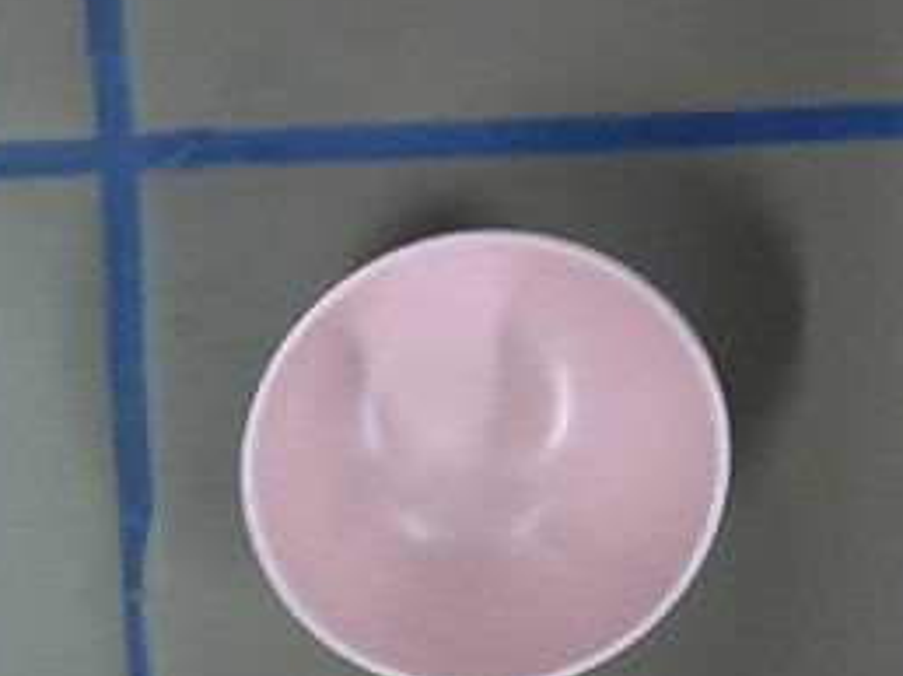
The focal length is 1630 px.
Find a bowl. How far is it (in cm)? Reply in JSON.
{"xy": [484, 464], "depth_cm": 45.3}
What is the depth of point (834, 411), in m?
0.45
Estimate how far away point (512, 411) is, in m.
0.45
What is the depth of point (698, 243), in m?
0.44
